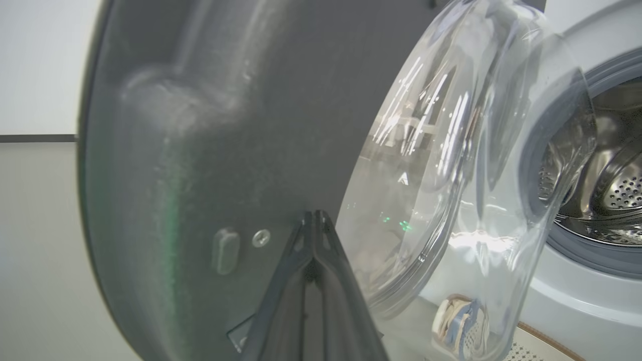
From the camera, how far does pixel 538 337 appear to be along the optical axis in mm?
431

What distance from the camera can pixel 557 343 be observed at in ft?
1.359

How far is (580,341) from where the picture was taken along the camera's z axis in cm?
39.6

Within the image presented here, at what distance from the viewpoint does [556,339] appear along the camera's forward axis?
416 mm

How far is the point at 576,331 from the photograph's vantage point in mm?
398
